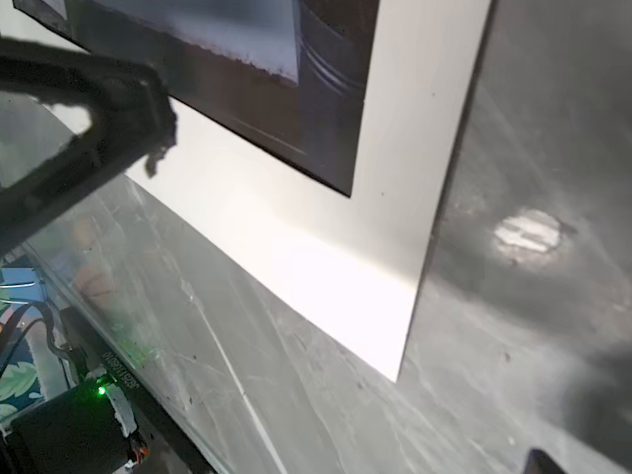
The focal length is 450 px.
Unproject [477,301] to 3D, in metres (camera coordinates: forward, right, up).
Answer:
(0.105, 0.039, -0.014)

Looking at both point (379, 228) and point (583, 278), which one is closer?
point (583, 278)

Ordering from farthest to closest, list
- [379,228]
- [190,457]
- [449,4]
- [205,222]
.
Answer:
[190,457] → [205,222] → [379,228] → [449,4]

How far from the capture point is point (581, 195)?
0.081 meters

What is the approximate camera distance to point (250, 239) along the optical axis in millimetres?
163

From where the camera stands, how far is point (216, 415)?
24.4 centimetres

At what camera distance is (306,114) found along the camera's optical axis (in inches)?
4.84

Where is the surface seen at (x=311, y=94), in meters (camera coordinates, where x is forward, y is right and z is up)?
(0.119, 0.000, 0.036)

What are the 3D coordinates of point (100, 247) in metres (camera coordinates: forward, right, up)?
(0.292, -0.135, -0.006)

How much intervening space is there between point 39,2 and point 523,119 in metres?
0.250

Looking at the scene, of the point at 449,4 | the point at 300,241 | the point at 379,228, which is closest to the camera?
the point at 449,4

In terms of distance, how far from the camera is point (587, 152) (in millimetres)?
78

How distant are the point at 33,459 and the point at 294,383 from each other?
0.215m

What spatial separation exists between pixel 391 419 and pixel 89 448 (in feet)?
0.817

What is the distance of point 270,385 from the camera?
191 mm

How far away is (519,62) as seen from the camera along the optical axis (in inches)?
3.20

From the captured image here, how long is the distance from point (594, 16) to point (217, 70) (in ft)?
0.357

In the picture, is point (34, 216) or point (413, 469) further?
point (413, 469)

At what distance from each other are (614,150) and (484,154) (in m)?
0.024

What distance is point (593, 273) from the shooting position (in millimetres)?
84

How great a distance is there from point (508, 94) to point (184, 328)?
0.198 m

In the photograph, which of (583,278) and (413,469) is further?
(413,469)

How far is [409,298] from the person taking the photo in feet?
0.389
